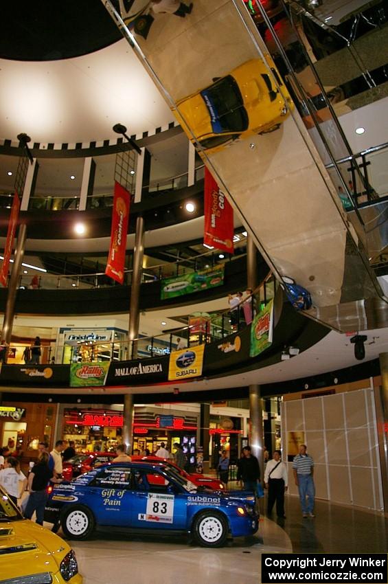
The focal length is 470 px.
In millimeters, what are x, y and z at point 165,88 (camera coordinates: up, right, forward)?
(1540, -214, 3566)

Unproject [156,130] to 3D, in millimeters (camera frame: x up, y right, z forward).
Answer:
(8500, -1949, 24703)

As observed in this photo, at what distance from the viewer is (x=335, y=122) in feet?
12.2

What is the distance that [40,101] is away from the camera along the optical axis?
2273cm

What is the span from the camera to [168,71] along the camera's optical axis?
346 centimetres

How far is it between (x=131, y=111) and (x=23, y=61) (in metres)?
5.37

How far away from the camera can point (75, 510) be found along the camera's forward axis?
834cm

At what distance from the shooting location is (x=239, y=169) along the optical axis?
4.02 m

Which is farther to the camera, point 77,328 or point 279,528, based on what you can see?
point 77,328

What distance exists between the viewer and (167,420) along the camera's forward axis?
1018 inches

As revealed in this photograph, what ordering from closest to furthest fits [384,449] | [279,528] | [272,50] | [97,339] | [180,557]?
[272,50] < [180,557] < [279,528] < [384,449] < [97,339]

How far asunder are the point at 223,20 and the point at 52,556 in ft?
14.5

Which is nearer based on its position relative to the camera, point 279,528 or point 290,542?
point 290,542

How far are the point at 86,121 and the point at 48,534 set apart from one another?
906 inches

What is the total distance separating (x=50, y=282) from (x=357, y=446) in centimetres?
1927

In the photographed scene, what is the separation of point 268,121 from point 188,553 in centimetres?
684

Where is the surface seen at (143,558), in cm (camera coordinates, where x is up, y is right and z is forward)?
(-402, -77, 708)

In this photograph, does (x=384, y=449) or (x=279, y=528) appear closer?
(x=279, y=528)

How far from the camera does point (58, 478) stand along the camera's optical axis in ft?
31.1

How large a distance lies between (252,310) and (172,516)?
6497 mm

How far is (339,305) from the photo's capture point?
489cm

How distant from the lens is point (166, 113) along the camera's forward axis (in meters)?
23.6

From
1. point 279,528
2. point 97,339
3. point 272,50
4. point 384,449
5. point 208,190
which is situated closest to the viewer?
point 272,50
